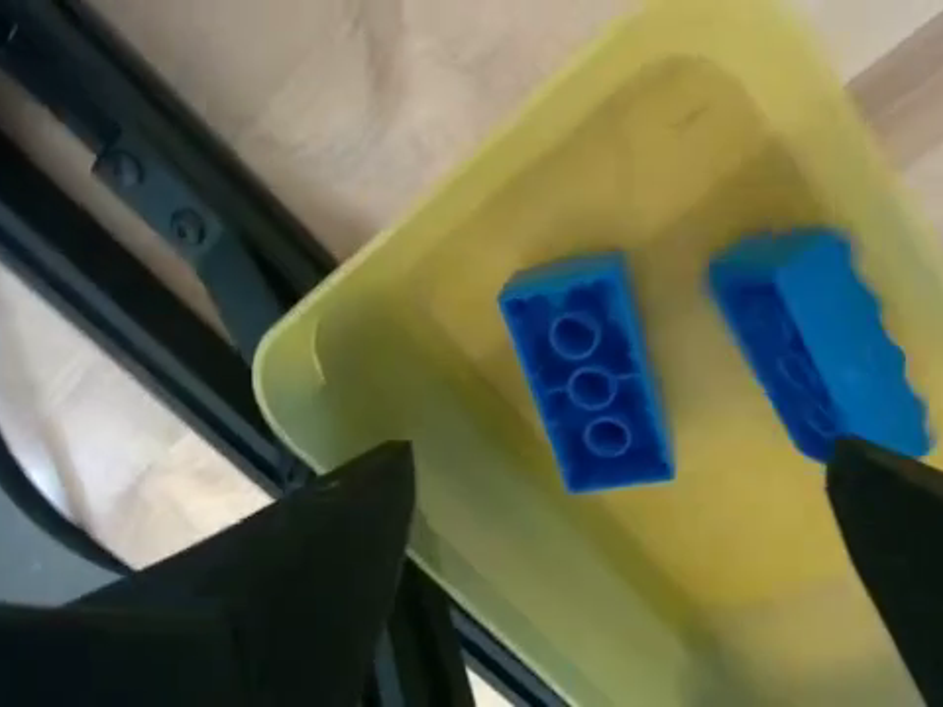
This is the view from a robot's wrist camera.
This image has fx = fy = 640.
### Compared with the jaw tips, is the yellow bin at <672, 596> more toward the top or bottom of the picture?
Bottom

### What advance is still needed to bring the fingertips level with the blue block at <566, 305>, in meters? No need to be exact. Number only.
0.06

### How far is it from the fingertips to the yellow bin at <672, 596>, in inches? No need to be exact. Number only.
6

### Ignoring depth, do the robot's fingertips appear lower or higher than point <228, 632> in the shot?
Higher

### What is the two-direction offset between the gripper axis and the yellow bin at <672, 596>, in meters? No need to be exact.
0.03 to the right, 0.11 down

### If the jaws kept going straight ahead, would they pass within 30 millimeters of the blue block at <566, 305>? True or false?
True

